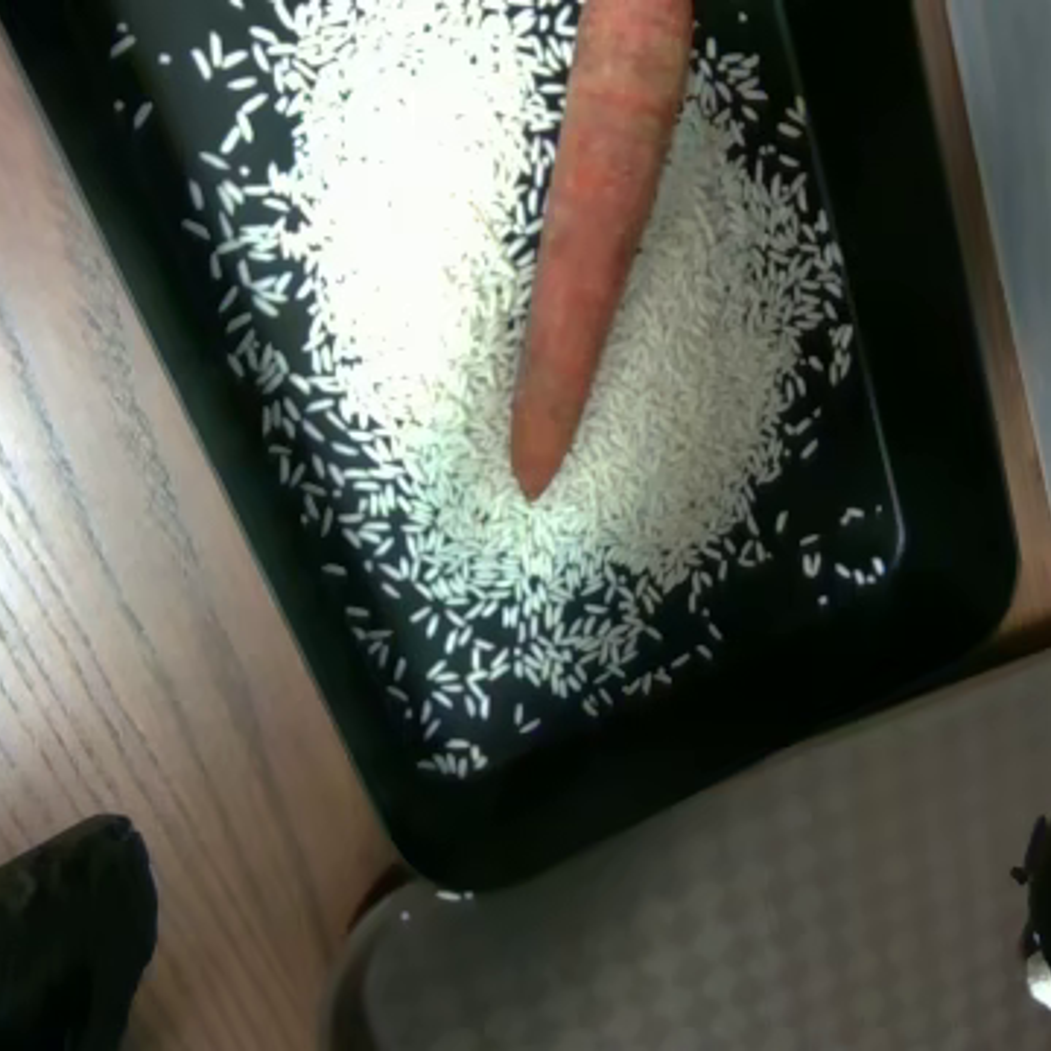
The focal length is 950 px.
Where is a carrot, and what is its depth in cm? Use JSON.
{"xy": [626, 86], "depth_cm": 21.5}
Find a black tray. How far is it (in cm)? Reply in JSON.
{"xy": [821, 661], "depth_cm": 29.3}
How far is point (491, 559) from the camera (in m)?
0.262
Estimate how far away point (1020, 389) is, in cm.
30.4
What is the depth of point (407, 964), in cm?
28.6
